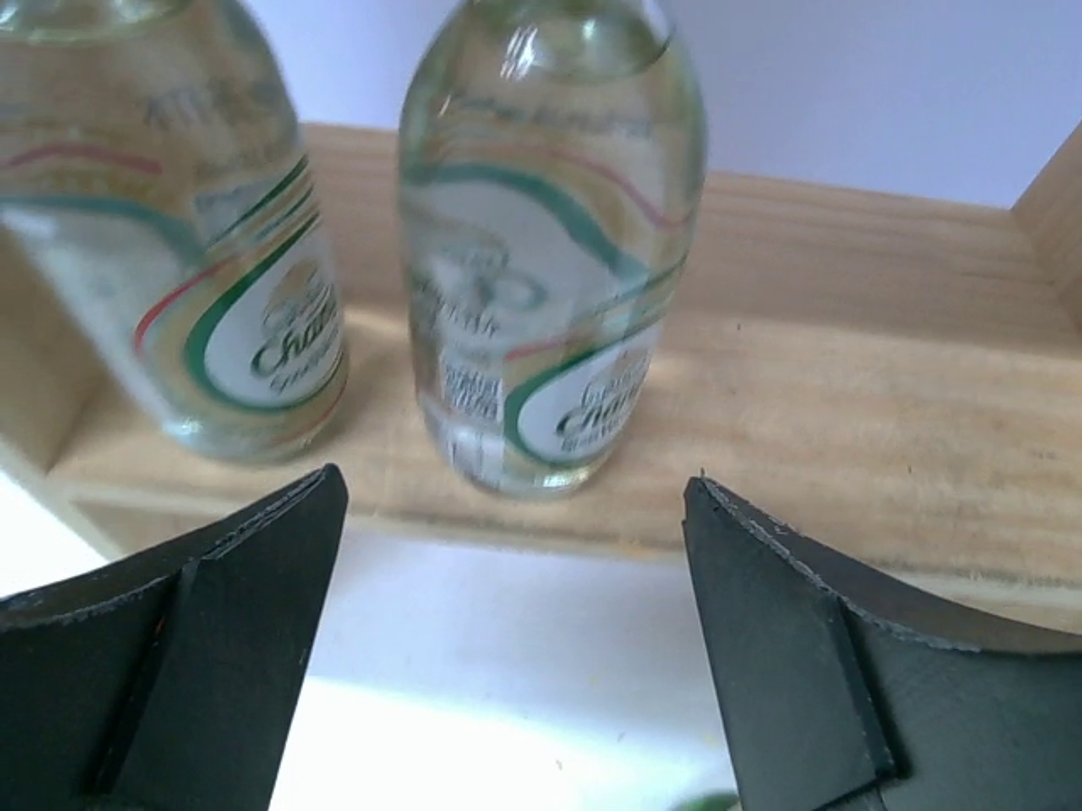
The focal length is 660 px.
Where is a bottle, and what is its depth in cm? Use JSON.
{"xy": [553, 127], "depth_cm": 11.5}
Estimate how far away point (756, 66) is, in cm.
36.8
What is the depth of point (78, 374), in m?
0.206
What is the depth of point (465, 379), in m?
0.156
